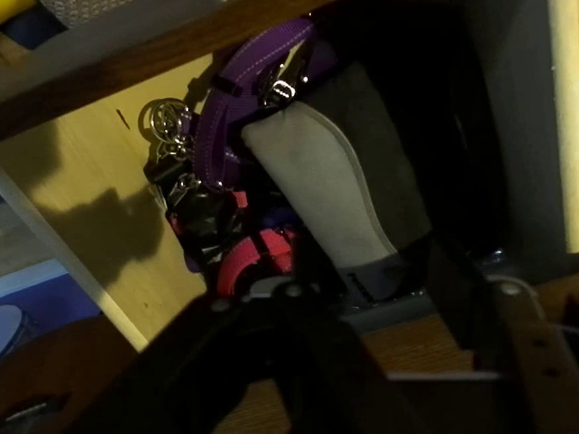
nearer the camera, the spot at (556, 412) or the spot at (319, 143) = spot at (556, 412)
which nearer the spot at (235, 285) vs the spot at (84, 145) = spot at (84, 145)
the grey pouch @ (321, 179) / the spot at (319, 143) distance (cm) = 2.7
the spot at (554, 248) depth (from camera) (cm) = 31.5
depth at the grey pouch @ (321, 179) (cm) = 35.9
